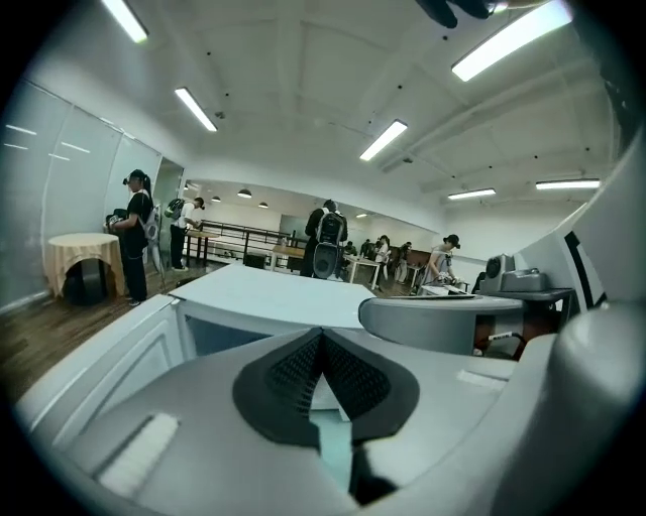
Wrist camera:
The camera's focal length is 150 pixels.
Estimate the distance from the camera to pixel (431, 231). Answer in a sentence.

The depth is 459cm.

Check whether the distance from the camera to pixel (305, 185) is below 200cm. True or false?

false

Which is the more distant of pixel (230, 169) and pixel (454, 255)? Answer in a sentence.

Pixel (454, 255) is farther.

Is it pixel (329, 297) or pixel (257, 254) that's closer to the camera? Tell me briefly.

Should be pixel (329, 297).

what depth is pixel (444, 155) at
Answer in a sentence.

That's 243cm.

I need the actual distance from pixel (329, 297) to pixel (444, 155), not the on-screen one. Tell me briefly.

Roughly 406cm in a straight line.

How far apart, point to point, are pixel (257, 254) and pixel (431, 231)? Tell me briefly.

Looks like 546cm.

